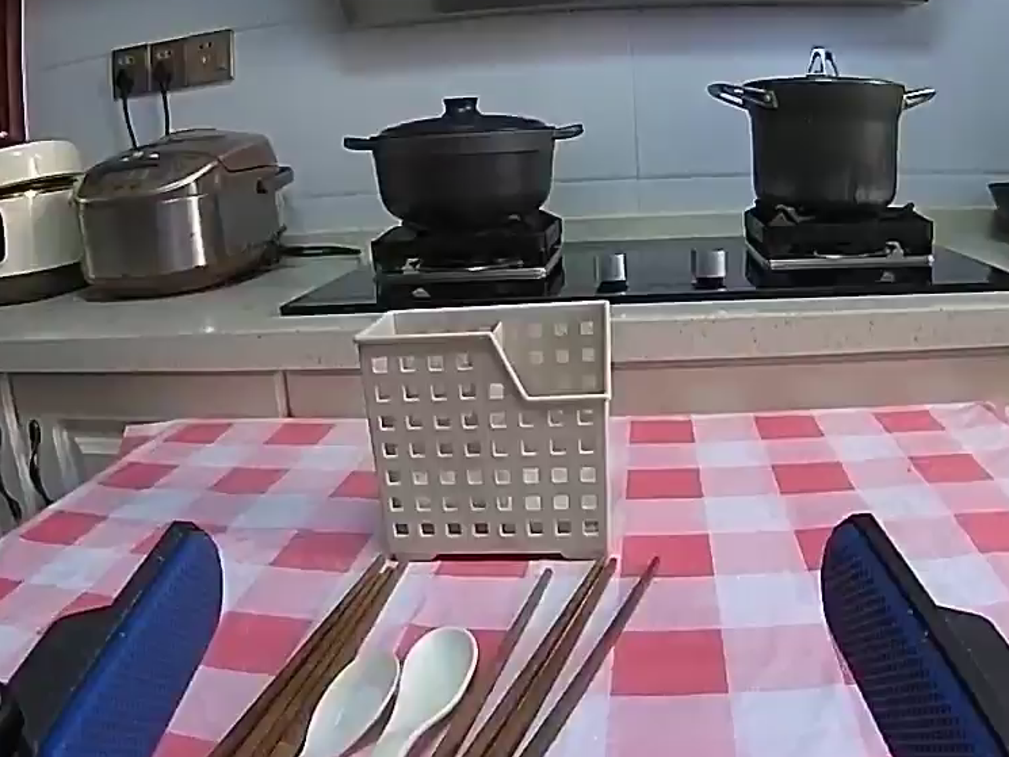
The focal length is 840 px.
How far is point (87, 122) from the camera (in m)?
1.415
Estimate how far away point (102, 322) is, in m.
0.910
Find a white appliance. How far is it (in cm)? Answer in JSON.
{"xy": [10, 199], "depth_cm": 107.0}
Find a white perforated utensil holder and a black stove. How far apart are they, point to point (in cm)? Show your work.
White perforated utensil holder: pixel (484, 400), depth: about 48.6 cm
Black stove: pixel (784, 253), depth: about 93.9 cm
Difference in the image plane: about 34.8 cm
Depth difference = 93.9 - 48.6 = 45.3 cm
Straight-line distance = sqrt(difference in the image plane^2 + depth difference^2) = sqrt(34.8^2 + 45.3^2) = 57.1 cm
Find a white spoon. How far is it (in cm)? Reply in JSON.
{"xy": [438, 669], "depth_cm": 37.4}
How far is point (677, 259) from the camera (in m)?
1.017
